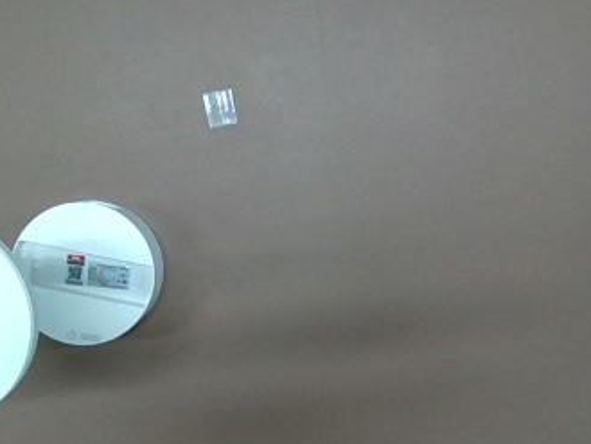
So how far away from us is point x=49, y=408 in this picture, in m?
0.605 meters
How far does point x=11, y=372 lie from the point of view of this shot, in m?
0.378 meters
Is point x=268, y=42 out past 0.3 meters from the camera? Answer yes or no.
yes
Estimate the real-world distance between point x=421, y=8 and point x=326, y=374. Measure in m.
0.323 meters
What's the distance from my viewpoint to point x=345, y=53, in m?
0.587 meters
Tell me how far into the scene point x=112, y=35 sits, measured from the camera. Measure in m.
0.586 meters
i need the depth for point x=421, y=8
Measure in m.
0.585 meters
